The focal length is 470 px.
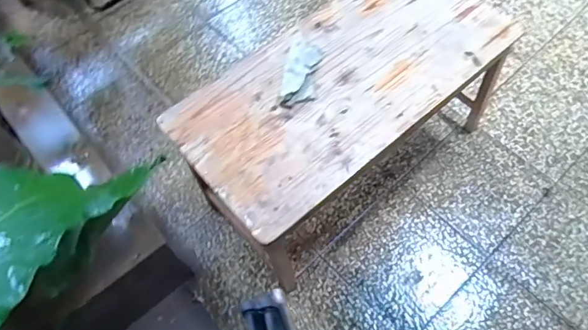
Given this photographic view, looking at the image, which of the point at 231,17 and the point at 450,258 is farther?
the point at 231,17

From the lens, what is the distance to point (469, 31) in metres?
1.300

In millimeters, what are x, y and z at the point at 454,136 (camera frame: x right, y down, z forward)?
(602, -106, 1732)

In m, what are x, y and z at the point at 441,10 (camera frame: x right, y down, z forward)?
(0.447, -0.469, 1.398)

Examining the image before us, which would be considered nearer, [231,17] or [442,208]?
[442,208]

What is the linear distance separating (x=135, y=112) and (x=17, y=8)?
37.61 inches

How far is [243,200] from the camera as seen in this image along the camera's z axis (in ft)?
3.724

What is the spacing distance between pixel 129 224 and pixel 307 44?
737 mm

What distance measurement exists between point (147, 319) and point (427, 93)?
1.096 meters

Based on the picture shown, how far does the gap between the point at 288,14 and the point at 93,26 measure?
2.972ft

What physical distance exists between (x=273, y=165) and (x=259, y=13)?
1202 mm

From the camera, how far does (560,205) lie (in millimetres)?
1577

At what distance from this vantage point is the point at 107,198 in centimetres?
124.6

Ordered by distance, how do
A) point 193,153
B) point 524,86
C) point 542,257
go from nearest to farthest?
1. point 193,153
2. point 542,257
3. point 524,86

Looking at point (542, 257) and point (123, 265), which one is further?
point (542, 257)

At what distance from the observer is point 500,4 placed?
2050mm

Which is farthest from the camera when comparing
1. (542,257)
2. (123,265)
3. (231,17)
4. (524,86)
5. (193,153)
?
(231,17)

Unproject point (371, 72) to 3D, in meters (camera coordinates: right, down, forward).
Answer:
(0.215, -0.256, 1.290)

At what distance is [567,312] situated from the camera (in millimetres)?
1408

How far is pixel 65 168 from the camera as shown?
4.902ft

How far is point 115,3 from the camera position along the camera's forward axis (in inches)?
90.26

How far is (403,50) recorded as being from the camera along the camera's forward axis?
1.330 metres

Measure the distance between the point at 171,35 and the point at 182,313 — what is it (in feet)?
4.085
